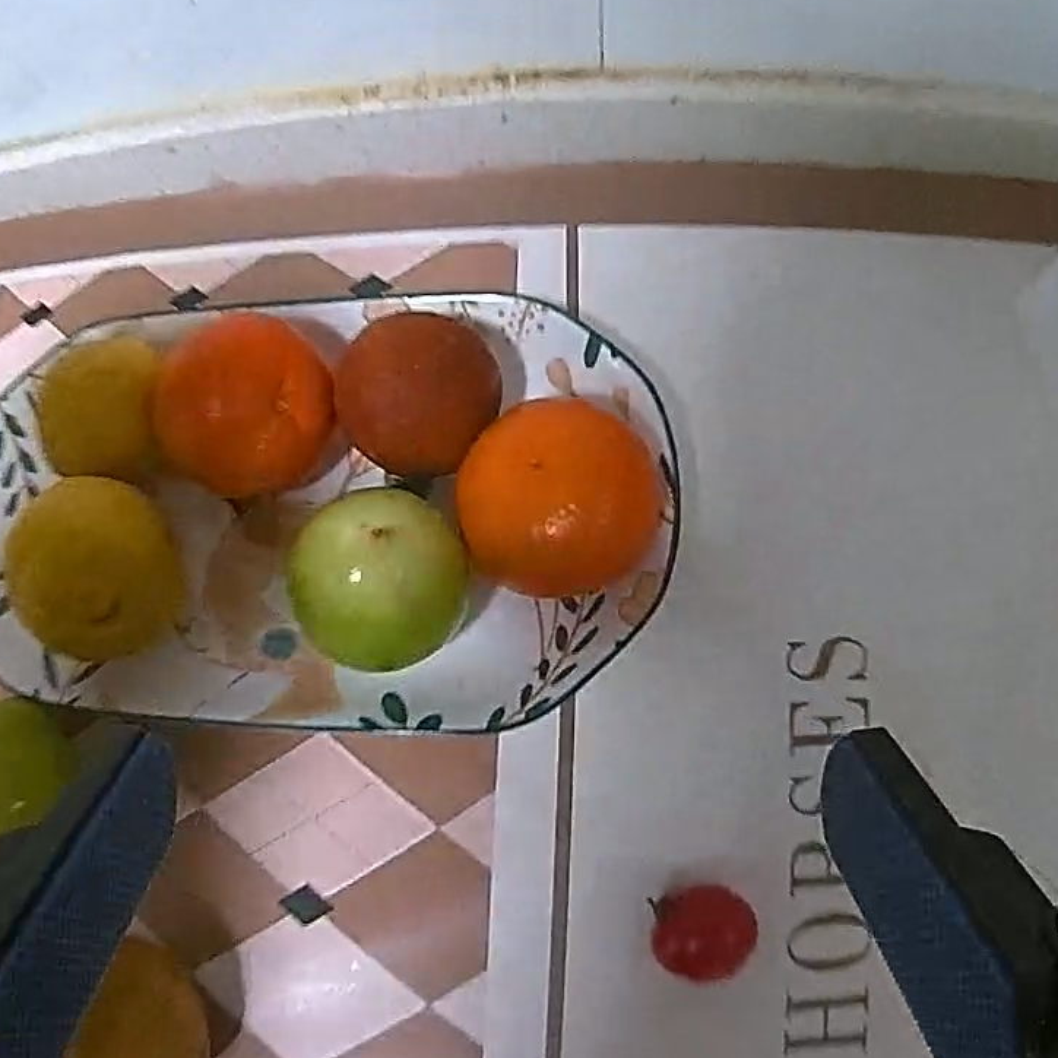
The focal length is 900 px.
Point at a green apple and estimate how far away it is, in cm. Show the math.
Location: (374, 563)
Edges: (347, 496), (411, 664)
Apparent size = √((411 - 347)² + (664 - 496)²) = 180 px
Real size ≈ 5.2 cm
Depth = focal length × real size / apparent size = 900 × 5.2 / 180 = 26.0 cm
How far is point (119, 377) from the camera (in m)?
0.291
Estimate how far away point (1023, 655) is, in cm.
27.6
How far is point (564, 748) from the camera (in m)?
0.283
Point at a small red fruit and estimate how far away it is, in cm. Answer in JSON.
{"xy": [708, 927], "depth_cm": 23.6}
